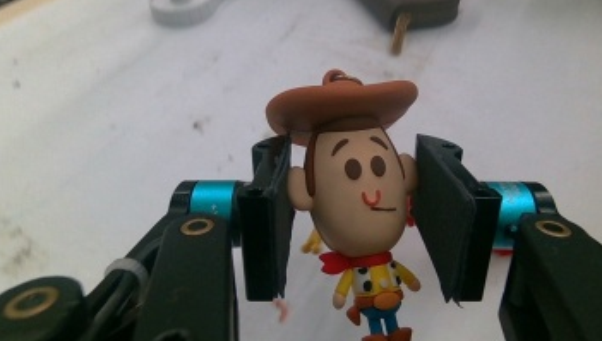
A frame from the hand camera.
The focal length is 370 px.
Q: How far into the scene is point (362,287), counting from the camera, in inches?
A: approx. 3.4 inches
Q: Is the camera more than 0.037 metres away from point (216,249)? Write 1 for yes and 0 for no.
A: 1
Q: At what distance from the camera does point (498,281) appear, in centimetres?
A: approx. 17.8 centimetres
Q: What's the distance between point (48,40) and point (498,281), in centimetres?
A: approx. 38.4 centimetres
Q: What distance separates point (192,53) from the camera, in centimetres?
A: approx. 30.6 centimetres
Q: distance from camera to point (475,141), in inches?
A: approx. 9.3 inches
